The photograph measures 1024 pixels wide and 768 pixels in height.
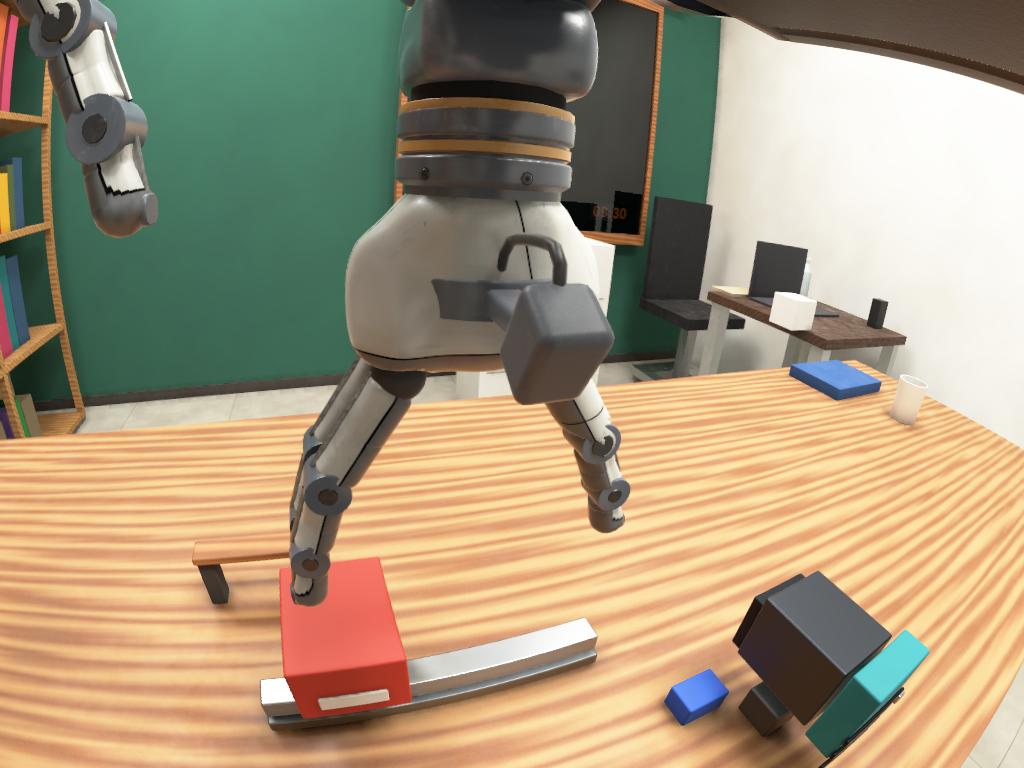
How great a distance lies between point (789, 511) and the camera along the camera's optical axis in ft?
1.86

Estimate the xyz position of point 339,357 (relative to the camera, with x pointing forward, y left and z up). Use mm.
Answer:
(2565, 921, 142)

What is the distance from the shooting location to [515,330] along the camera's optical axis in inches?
4.37

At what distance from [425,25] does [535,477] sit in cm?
55.3

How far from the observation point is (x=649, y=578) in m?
0.46

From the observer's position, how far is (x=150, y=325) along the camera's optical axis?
2.09 metres

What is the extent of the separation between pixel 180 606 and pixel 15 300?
85.45 inches

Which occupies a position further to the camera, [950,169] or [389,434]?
[950,169]

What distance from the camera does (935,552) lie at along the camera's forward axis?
46.7cm

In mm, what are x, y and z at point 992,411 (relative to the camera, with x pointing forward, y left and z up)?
(1424, -2037, -117)

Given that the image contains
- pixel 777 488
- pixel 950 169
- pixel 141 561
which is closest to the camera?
pixel 141 561

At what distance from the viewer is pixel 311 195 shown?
2.19 meters

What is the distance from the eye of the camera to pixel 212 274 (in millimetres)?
2139

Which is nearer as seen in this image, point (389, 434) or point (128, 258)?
point (389, 434)

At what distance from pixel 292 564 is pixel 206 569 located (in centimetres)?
26.9

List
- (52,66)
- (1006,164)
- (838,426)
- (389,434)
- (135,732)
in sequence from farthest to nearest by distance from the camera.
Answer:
(1006,164)
(838,426)
(135,732)
(389,434)
(52,66)

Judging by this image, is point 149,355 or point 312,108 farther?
point 149,355

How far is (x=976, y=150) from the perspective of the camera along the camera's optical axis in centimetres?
130.8

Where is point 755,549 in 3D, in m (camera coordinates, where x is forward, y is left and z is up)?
(0.499, -0.275, -0.187)

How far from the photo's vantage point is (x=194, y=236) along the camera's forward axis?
2.03 m

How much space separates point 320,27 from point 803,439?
2540mm

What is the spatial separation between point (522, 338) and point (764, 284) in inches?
87.93

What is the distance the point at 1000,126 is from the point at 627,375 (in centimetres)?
251.3
